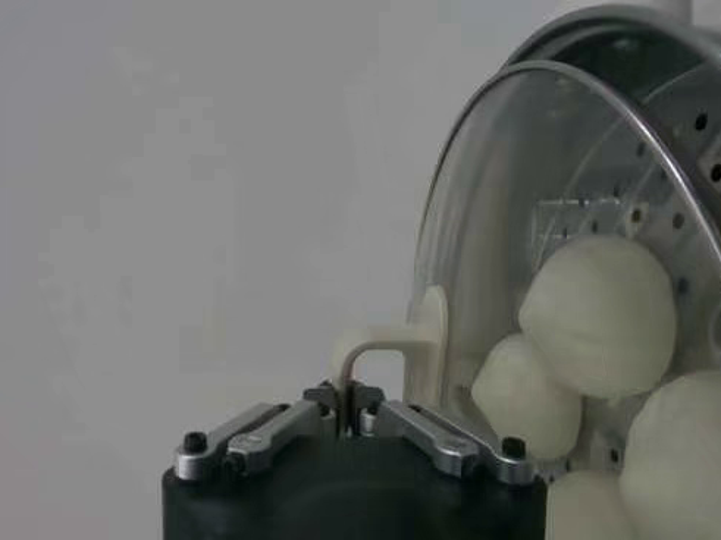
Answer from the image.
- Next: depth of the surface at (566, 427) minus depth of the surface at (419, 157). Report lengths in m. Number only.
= -0.246
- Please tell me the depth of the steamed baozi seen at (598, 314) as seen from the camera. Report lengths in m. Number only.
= 0.224
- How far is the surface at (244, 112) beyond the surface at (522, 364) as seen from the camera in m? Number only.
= 0.213
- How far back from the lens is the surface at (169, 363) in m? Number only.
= 0.527
